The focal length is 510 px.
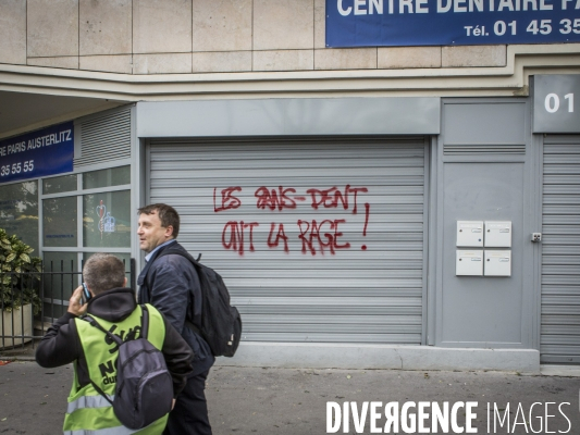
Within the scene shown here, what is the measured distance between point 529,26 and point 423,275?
326 cm

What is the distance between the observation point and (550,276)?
632cm

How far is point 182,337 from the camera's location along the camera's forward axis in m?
2.78

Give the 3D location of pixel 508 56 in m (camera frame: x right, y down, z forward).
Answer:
(2.61, -1.93, 6.17)

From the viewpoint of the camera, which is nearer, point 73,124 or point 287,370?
point 287,370

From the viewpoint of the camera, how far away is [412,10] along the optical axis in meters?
6.31

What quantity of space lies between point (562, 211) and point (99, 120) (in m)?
6.18

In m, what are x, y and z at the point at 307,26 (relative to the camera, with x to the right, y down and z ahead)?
(0.22, -2.37, 6.37)

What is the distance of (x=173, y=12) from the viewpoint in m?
6.50

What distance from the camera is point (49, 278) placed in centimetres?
820

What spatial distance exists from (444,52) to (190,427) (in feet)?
17.1

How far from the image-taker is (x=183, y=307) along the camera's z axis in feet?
9.43

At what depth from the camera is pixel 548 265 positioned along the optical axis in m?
6.32

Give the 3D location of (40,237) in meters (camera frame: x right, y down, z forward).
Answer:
(-4.05, 0.33, 8.30)

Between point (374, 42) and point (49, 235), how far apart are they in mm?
5765

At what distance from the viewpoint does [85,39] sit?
258 inches

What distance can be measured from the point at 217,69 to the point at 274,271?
2.67 m

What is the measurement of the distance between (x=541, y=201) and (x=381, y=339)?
259cm

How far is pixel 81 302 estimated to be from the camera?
2.47 metres

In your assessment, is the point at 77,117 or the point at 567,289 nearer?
the point at 567,289
